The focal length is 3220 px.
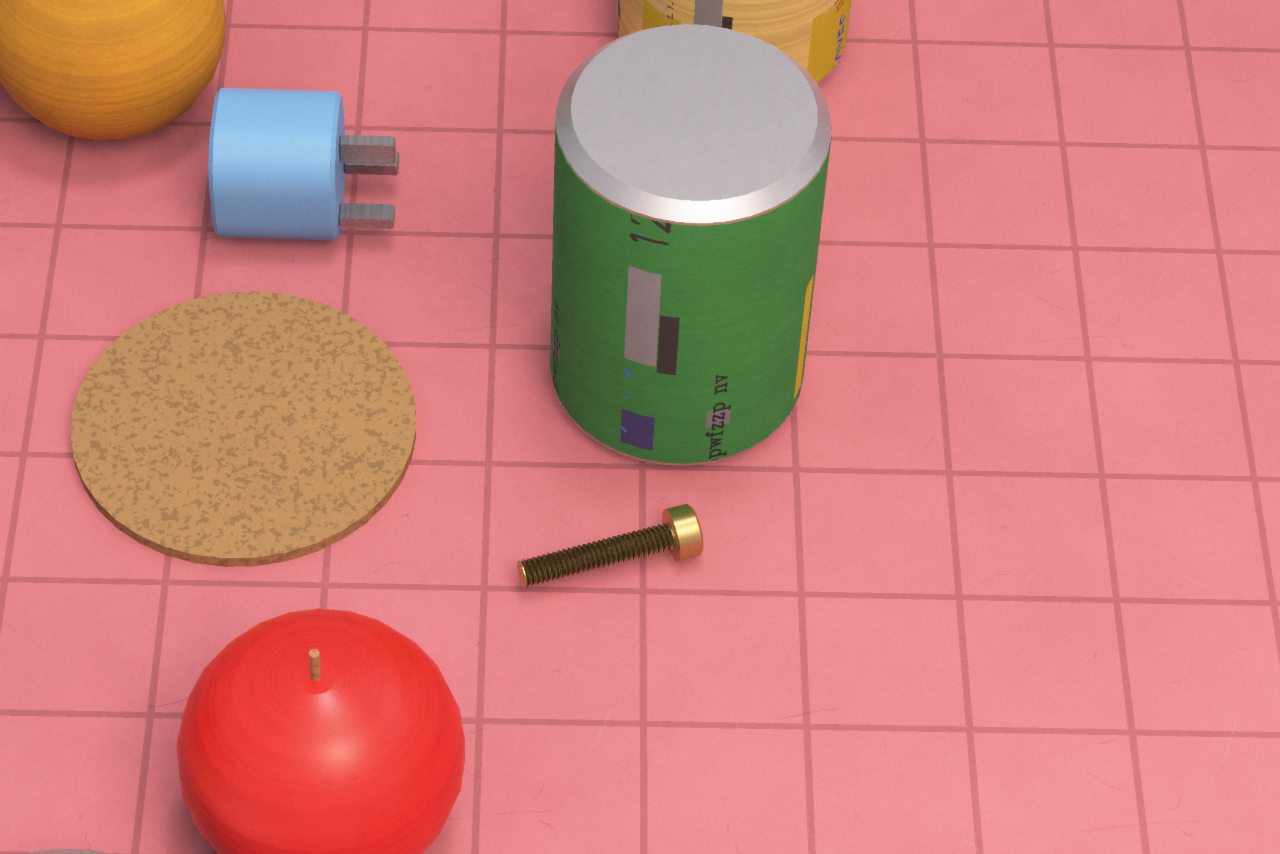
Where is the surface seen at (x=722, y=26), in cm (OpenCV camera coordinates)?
(2.5, -12.2, 98.2)

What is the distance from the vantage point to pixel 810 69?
100.7 cm

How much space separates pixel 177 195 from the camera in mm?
982

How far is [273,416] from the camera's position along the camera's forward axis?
0.924m

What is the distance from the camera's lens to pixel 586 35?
3.387 ft

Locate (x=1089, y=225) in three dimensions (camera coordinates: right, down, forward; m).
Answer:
(0.138, -0.062, 0.988)

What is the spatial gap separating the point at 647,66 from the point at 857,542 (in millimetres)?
148

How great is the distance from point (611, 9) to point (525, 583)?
0.778ft

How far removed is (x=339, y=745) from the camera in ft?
2.572

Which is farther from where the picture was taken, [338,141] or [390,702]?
[338,141]

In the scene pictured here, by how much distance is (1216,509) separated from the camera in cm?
92.0

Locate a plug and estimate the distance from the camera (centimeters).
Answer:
(290, 166), 94.1 centimeters

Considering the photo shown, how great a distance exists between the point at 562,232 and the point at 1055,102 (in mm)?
216

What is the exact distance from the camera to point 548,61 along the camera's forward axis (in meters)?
1.024

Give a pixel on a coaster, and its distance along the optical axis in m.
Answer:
(243, 429), 0.920 m

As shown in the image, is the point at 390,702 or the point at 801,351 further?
the point at 801,351

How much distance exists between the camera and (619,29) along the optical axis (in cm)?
102.3

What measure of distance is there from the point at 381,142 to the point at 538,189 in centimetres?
5.8
